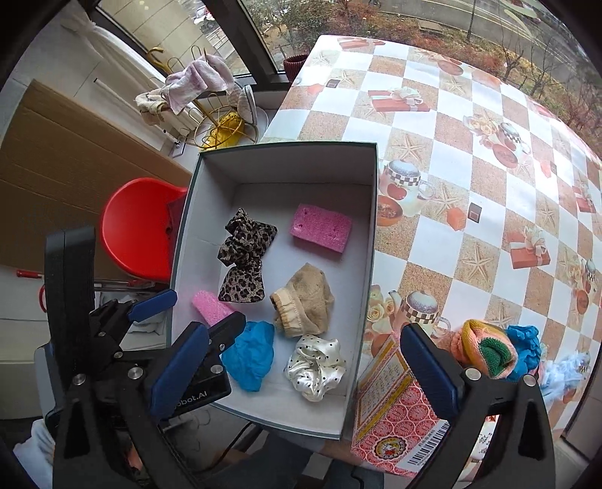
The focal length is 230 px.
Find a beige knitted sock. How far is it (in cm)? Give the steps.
Position in the image: (301, 302)
Edge pixels: (286, 284), (327, 329)
Span in pixels = sqrt((327 - 286)^2 + (329 - 284)^2) = 61 px
Real span ≈ 6.9 cm
Depth = focal length * real span / span in pixels = 230 * 6.9 / 61 = 26.0 cm
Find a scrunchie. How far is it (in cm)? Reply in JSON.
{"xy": [323, 369], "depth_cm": 21.7}
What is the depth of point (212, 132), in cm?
92.7
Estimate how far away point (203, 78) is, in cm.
53.8
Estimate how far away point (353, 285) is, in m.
0.27
